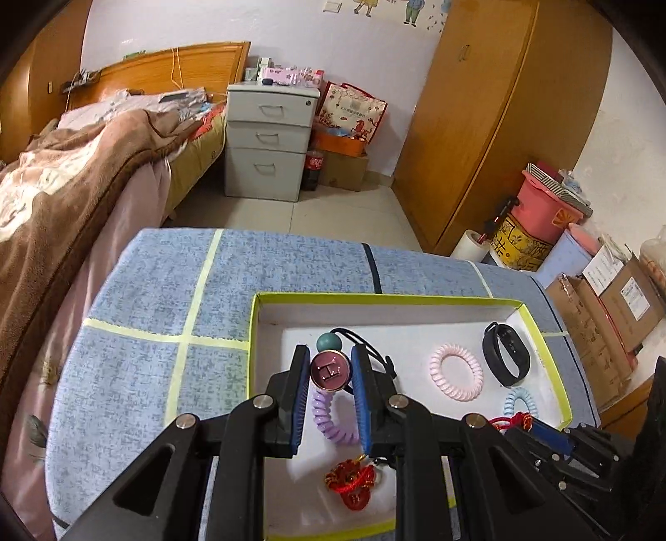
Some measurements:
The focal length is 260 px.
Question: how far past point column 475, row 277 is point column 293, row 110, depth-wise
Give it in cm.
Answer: around 59.4 centimeters

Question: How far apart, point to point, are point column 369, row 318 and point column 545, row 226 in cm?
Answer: around 98.9 centimeters

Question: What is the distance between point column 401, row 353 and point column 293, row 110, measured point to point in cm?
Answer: around 106.2 centimeters

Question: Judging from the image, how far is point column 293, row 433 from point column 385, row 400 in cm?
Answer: around 3.2 centimeters

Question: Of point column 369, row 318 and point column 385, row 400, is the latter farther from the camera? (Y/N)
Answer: N

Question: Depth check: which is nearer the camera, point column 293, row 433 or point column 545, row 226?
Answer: point column 293, row 433

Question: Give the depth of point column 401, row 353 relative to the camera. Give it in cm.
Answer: around 19.0 centimeters

